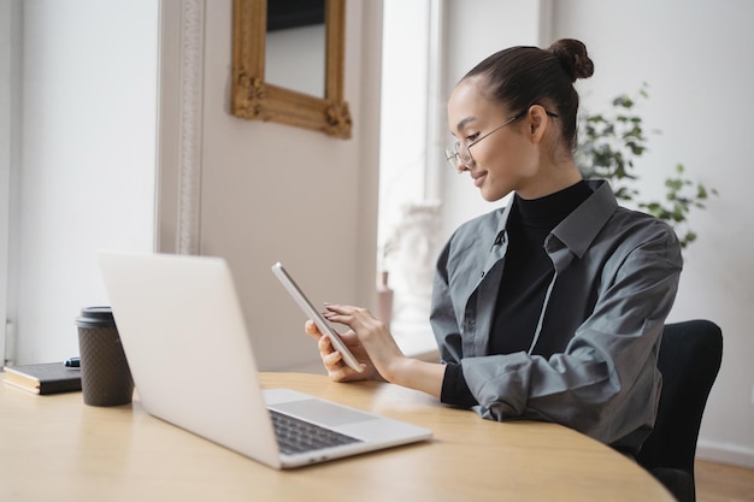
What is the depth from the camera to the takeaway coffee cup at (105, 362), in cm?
113.8
